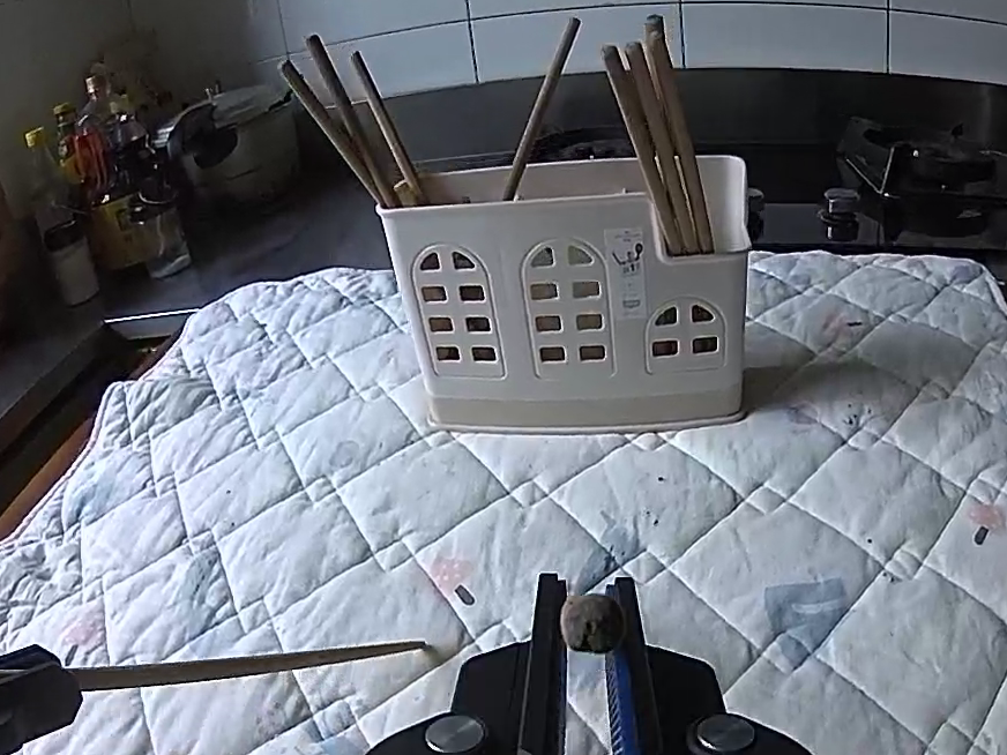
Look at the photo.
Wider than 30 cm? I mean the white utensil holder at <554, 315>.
No.
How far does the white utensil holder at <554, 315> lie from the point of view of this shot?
The white utensil holder at <554, 315> sits about 37.8 cm away.
